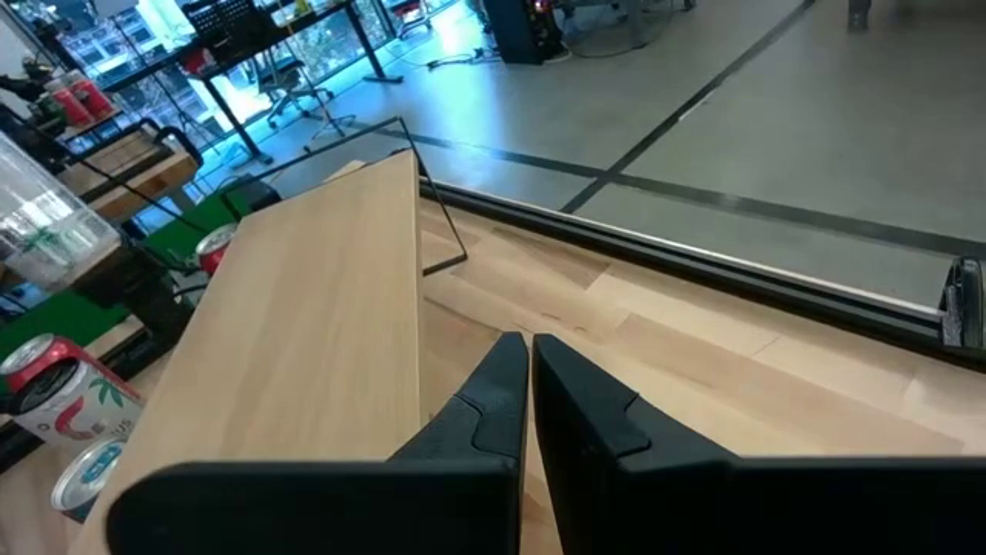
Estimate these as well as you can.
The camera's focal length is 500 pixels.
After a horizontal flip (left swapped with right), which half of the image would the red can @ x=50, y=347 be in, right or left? Right.
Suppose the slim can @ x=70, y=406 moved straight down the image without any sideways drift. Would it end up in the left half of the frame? Yes.
